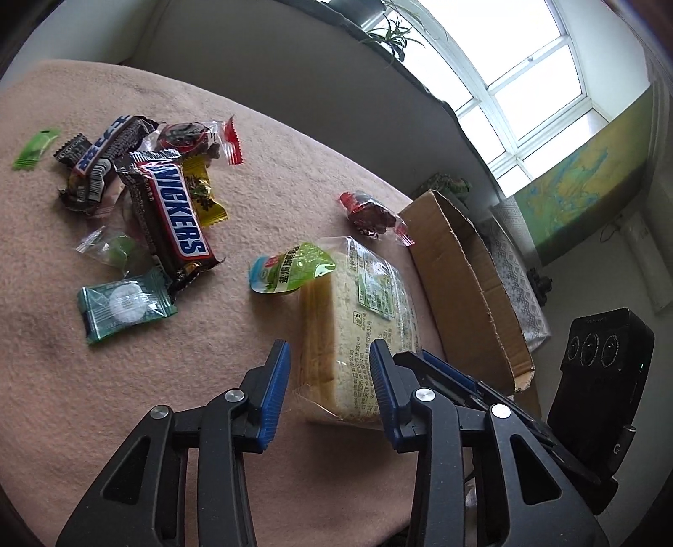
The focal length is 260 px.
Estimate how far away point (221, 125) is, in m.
0.144
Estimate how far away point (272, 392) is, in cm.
8.1
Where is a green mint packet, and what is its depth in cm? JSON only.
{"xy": [115, 306], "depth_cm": 8.2}
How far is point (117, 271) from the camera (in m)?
0.092
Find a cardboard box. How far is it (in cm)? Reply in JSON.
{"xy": [478, 325], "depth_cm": 21.2}
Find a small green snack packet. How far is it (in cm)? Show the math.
Pixel: (284, 272)
Opposite edges: (249, 282), (330, 256)
Size in pixels = sqrt((330 - 249)**2 + (282 - 256)**2) = 85 px
True size ~ 4.9 cm
Distance = focal length * true size / size in pixels = 260 * 4.9 / 85 = 15.0 cm
